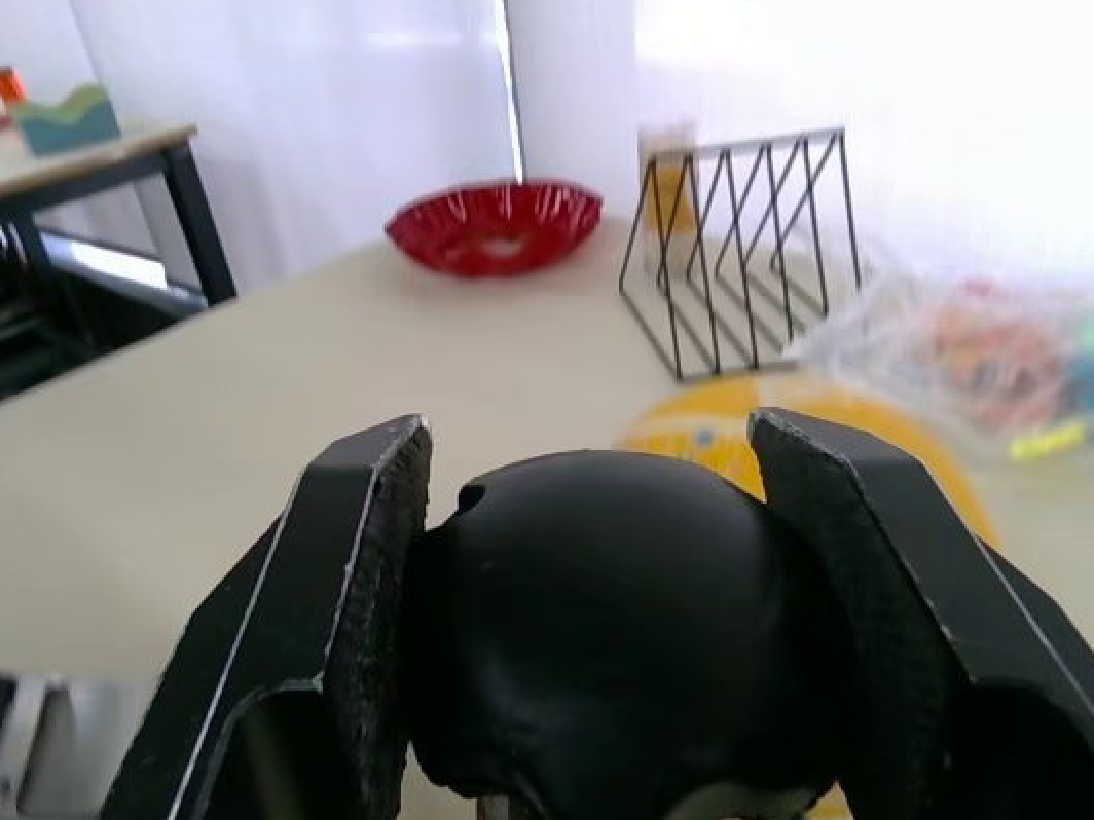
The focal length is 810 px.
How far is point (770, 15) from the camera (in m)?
0.789
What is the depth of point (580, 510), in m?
0.078
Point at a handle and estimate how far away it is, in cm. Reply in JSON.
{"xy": [615, 683], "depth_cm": 6.5}
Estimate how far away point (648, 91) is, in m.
0.922
